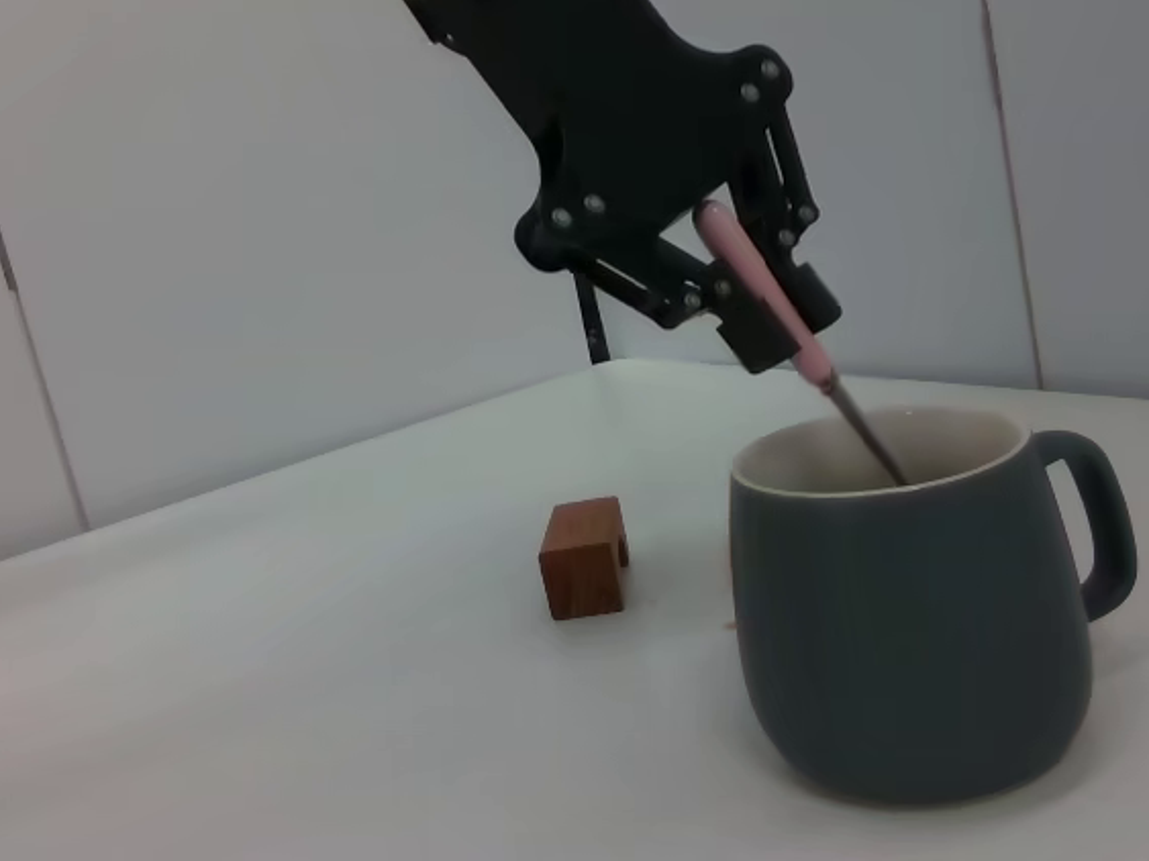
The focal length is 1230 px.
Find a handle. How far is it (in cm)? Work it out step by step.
Location: (1109, 584)
Endpoints: (1068, 432), (1119, 604)
Size in pixels = √((1119 - 1068)² + (604 - 432)²) = 179 px
True size ≈ 5.6 cm
Depth = focal length × true size / size in pixels = 1230 × 5.6 / 179 = 38.5 cm
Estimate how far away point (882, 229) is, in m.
0.74
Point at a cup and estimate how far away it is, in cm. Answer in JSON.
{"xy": [915, 617], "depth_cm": 30.8}
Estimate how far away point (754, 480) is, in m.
0.35
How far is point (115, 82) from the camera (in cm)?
82.5
